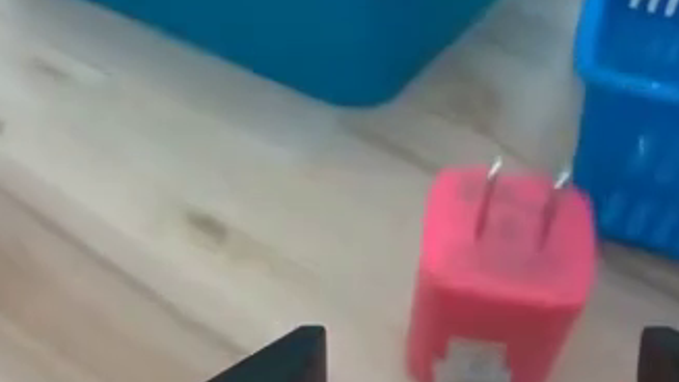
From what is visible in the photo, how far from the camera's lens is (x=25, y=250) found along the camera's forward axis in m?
0.178

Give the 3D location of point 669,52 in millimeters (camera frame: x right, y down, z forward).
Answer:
(126, -53, 247)

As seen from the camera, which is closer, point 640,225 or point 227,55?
point 640,225

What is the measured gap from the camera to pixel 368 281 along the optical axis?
171 mm

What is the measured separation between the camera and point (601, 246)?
18.0cm

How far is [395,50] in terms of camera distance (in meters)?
0.206

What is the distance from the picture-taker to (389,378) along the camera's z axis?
151 millimetres

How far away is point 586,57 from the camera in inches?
5.57

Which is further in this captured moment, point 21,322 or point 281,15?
point 281,15

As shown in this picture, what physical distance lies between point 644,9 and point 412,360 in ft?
0.622

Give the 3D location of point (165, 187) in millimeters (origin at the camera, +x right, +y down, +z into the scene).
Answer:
(-47, -1, 195)

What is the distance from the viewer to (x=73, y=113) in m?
0.218

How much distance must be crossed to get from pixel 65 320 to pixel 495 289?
10.1 cm

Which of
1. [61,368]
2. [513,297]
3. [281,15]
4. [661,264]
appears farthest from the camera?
[281,15]

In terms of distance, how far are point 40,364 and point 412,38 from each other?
0.134 meters

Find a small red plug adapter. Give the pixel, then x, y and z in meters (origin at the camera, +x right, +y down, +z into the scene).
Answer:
(505,281), at (0.031, 0.017, 0.123)

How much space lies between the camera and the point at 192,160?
0.666ft

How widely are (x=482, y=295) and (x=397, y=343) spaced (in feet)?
0.133
